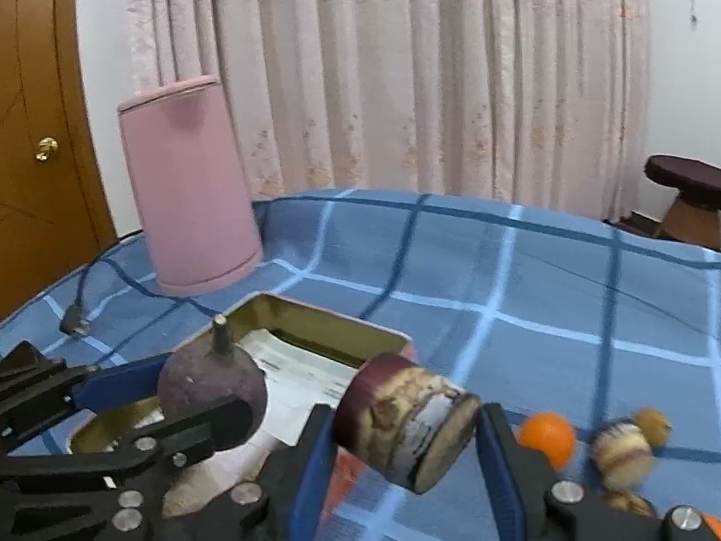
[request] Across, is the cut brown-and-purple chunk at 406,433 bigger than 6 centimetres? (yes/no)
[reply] No.
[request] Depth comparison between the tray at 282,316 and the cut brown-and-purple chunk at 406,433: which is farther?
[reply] The tray.
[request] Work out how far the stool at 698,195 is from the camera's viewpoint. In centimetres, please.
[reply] 150.3 centimetres.
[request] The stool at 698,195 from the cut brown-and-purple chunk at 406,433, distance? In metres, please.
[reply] 2.053 metres.
